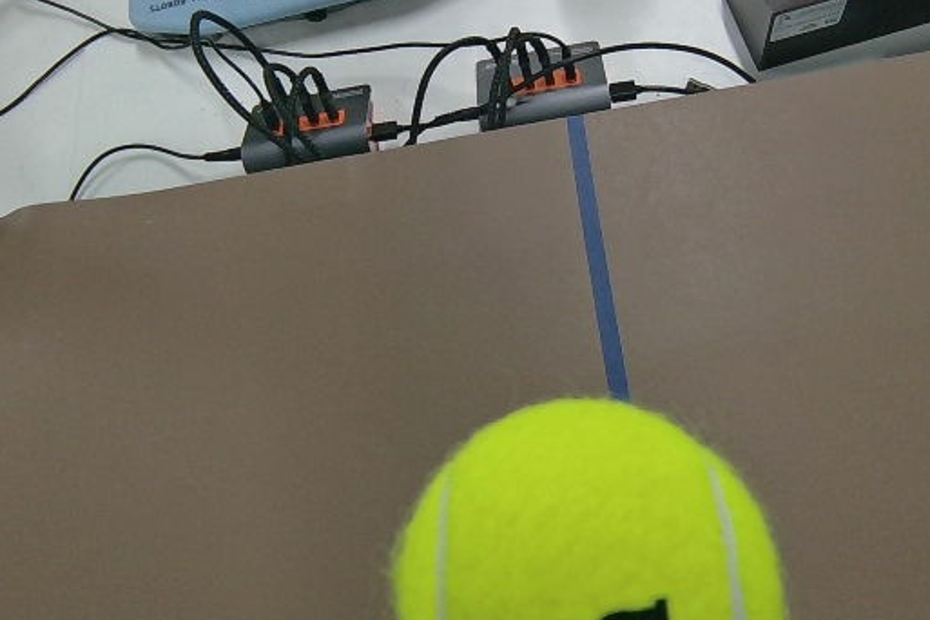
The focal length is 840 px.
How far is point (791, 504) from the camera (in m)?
0.40
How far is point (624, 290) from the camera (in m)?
0.45
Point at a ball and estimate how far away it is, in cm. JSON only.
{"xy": [582, 533], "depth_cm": 14.1}
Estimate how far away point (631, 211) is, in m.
0.47
